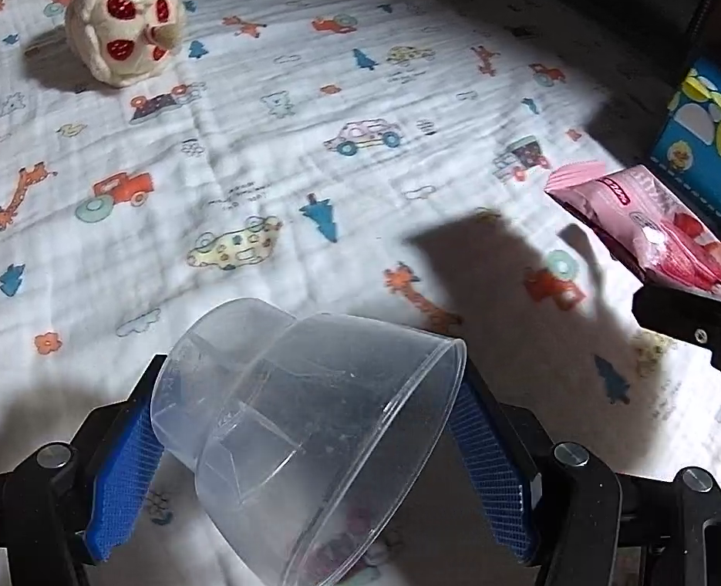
Q1. Compute the depth of the cloth-covered table at pixel (310, 119) in camera coordinates. Give it in millimetres. Roughly is fine. Just the number.
A1. 288

Q2. which is deeper the spot at pixel (567, 139) or the wrapper at pixel (657, 234)
A2. spot at pixel (567, 139)

Q3. When you look at this photo, can you tell me which of the two, the spot at pixel (48, 584) or the plush toy at pixel (125, 26), is positioned farther away from the camera that took it?
A3. plush toy at pixel (125, 26)

Q4. How much extra depth does the spot at pixel (410, 48) have over the spot at pixel (372, 124) in millimetres? Roughly is fine. Just the number.
A4. 67

Q5. The spot at pixel (6, 416) nearer to the lens than the spot at pixel (238, 115)?
A5. yes

